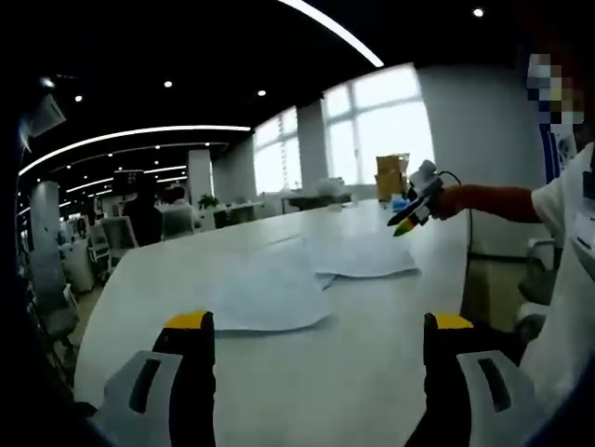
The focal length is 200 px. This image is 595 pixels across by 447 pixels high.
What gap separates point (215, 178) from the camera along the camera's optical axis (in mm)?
6346

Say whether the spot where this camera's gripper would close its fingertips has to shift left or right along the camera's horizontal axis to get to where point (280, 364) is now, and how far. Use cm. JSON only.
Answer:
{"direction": "left", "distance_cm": 3.4}

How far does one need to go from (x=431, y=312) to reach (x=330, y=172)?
315.3cm

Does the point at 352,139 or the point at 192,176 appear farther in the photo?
the point at 192,176

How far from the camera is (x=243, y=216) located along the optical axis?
3800 mm

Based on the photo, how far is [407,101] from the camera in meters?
2.084

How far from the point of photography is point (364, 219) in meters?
0.970

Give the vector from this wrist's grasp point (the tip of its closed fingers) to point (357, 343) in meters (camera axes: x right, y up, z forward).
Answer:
(0.050, -0.084, 0.063)

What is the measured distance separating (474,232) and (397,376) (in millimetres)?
2552

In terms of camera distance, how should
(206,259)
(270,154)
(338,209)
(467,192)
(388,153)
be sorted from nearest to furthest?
1. (467,192)
2. (206,259)
3. (338,209)
4. (388,153)
5. (270,154)

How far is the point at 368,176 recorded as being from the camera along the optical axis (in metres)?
2.789

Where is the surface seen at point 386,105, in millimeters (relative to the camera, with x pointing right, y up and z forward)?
(1022, 1692, 2315)

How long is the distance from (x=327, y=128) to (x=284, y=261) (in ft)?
10.243

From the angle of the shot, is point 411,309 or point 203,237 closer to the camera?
point 411,309

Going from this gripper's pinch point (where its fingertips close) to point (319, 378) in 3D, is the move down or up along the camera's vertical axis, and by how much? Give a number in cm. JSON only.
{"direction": "down", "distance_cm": 9.6}

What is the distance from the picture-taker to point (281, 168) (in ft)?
13.388

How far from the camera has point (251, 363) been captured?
161mm

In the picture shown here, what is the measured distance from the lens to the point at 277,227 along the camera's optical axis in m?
0.940

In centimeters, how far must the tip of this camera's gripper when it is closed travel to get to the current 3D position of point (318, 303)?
16.0

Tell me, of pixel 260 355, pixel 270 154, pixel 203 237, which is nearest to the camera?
pixel 260 355

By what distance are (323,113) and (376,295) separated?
3406 millimetres

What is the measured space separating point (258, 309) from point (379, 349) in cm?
17.9

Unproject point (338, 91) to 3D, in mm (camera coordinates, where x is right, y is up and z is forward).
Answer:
(400, 2222, 2752)

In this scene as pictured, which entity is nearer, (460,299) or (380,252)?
(460,299)

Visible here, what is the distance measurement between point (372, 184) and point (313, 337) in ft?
9.165

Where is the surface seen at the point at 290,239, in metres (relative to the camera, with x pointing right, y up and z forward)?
(-0.085, -0.056, 0.672)

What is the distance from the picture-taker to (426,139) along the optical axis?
81.46 inches
